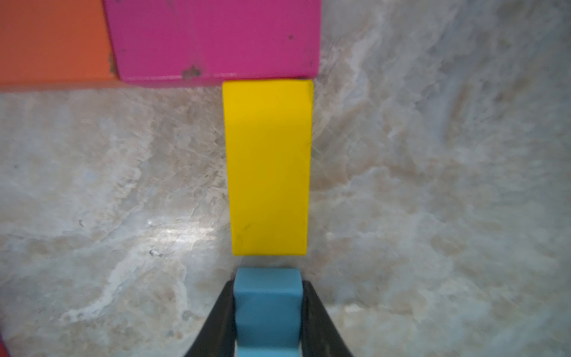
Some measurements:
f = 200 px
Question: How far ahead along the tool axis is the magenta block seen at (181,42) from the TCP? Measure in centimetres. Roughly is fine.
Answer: 1 cm

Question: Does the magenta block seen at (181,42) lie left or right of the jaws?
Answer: Left

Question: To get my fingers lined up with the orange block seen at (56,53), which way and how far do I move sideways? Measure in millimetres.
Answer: 67 mm left

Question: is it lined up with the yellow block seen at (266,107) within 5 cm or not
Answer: No

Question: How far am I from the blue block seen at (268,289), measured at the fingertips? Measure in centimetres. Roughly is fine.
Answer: 2 cm

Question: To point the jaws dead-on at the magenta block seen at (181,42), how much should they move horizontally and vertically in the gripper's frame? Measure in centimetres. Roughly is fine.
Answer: 3 cm left, 10 cm up

